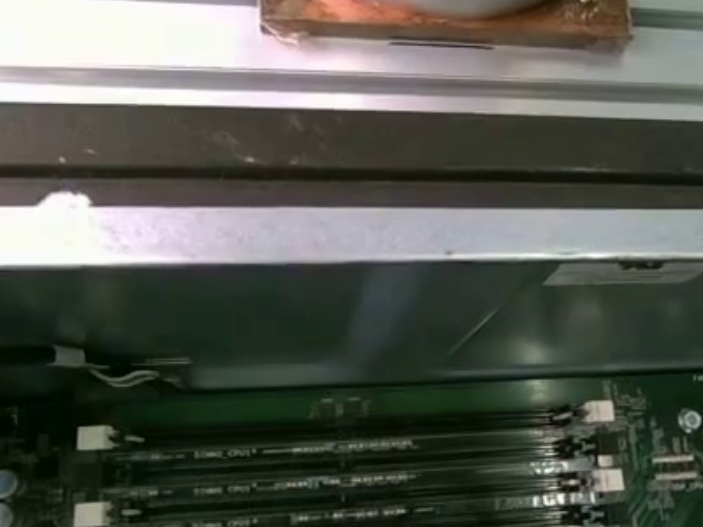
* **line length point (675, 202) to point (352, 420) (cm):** 15.0
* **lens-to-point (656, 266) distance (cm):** 8.9
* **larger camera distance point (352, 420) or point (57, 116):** point (352, 420)
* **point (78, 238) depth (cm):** 7.6
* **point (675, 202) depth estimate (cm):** 8.3
